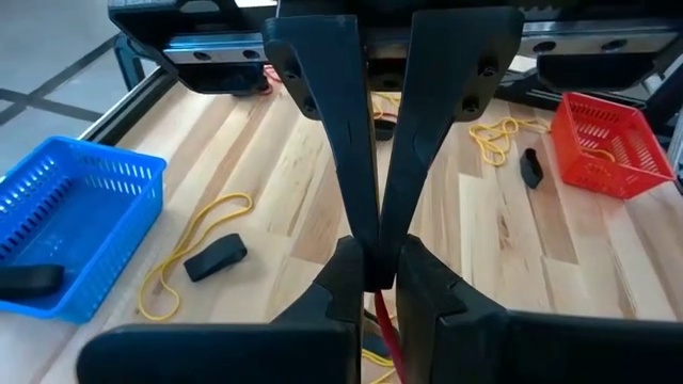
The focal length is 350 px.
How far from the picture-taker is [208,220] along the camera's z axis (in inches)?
13.76

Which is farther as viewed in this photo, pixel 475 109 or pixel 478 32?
pixel 475 109

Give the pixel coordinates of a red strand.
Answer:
(381, 319)

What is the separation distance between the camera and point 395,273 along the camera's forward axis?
86 mm

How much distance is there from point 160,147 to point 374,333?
0.32 m

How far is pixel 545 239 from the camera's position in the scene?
39.0cm

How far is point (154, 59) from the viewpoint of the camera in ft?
0.42

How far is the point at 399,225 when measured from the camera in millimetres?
97

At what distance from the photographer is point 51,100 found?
1685 millimetres

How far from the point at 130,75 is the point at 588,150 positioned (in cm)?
69.2

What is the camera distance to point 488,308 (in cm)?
6.2

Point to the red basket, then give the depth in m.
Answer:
(604, 144), 0.521 m

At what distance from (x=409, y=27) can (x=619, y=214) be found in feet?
1.54

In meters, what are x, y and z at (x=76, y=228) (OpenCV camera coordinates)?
(-0.249, 0.032, 0.319)

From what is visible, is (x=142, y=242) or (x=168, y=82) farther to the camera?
(x=168, y=82)

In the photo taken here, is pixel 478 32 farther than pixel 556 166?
No

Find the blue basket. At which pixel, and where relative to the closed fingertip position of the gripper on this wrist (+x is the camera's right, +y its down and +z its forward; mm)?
(64, 230), offset (-268, 14, 206)

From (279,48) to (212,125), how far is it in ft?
1.23

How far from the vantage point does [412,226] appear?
37.8 centimetres

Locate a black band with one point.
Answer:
(27,278)

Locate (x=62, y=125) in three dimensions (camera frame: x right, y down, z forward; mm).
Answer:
(-1304, -323, 1586)
